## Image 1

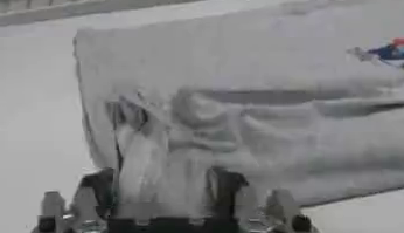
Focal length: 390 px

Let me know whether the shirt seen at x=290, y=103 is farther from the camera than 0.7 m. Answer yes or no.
no
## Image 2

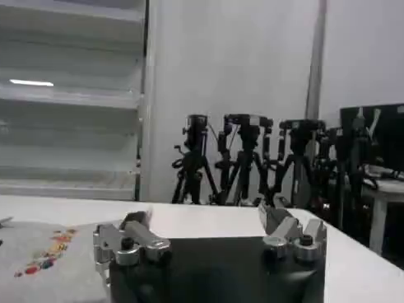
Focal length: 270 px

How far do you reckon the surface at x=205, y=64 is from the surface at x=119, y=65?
The distance is about 0.53 m.
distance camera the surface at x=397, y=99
Estimated at 1.95 m.
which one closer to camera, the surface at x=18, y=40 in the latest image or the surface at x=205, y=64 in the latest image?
The closer one is the surface at x=18, y=40 in the latest image.
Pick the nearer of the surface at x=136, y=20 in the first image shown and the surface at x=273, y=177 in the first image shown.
The nearer one is the surface at x=273, y=177 in the first image shown.
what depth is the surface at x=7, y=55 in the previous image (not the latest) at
0.43 m.
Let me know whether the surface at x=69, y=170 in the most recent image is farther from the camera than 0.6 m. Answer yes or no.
yes
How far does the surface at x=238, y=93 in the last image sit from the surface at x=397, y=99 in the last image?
Somewhere around 1.20 m.
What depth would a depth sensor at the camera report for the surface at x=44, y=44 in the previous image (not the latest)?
Roughly 0.46 m from the viewpoint.
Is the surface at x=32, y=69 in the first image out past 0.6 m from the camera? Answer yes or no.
no
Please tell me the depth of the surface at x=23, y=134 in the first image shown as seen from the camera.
About 0.29 m from the camera.
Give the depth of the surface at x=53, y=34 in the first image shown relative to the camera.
That's 0.49 m.
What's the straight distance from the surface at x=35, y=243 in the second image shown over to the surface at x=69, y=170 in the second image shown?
approx 1.08 m
